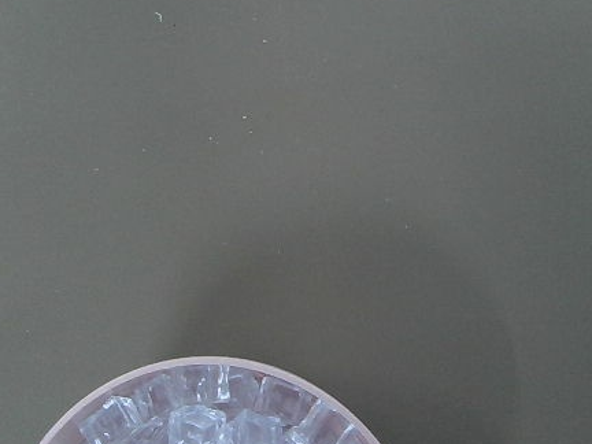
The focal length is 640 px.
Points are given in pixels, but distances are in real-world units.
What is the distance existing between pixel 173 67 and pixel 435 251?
20.0 cm

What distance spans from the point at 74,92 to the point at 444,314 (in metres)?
0.271

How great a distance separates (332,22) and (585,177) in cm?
18.1

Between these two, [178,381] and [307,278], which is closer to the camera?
[178,381]

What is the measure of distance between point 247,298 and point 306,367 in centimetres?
5.6

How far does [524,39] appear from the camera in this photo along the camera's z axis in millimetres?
390

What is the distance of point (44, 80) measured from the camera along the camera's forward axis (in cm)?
40.5

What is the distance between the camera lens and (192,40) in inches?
15.76

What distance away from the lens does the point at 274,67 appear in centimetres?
39.7

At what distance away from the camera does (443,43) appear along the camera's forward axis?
0.392 metres

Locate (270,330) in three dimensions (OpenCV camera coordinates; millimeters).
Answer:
(-16, 67, 394)

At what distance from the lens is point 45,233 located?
403 mm

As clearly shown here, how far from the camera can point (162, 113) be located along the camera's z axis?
0.401 metres

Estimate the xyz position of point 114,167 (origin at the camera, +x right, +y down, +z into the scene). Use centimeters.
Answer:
(-11.5, -3.4, 40.1)

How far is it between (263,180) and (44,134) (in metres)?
0.145

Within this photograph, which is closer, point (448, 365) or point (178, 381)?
point (178, 381)

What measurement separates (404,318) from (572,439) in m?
0.120

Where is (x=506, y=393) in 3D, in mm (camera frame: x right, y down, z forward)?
(126, 103, 386)

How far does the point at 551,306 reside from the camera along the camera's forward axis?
38.6 centimetres

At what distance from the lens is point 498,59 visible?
390 mm

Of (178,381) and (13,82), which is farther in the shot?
(13,82)
